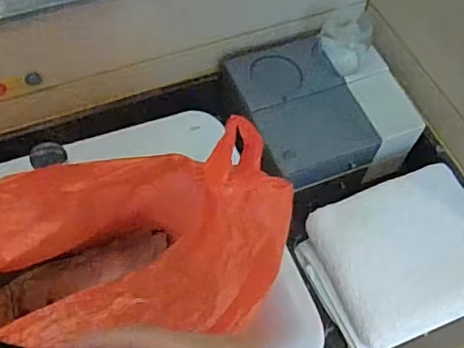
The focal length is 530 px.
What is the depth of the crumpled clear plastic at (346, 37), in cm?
87.1
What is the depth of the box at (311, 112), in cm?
86.6
